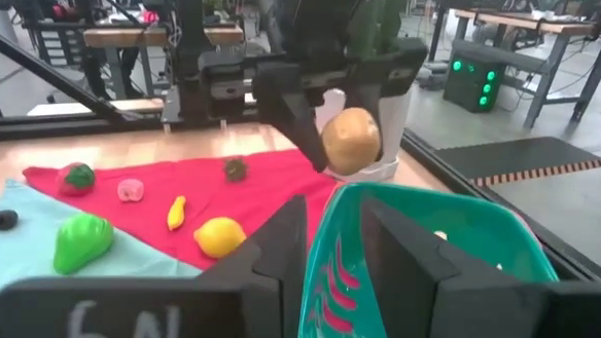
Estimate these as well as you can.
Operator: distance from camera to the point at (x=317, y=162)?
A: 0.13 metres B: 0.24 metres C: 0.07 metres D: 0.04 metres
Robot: B
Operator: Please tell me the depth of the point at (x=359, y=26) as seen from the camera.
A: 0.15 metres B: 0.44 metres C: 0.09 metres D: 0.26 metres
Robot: B
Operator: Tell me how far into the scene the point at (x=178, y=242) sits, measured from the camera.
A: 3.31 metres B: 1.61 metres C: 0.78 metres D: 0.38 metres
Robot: D
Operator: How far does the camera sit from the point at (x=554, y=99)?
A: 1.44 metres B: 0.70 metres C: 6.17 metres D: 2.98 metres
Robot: D
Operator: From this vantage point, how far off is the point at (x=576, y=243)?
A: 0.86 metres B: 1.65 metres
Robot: B
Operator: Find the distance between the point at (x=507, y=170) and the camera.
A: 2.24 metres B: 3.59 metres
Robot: A
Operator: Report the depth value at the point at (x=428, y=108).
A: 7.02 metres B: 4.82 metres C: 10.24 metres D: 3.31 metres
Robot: D
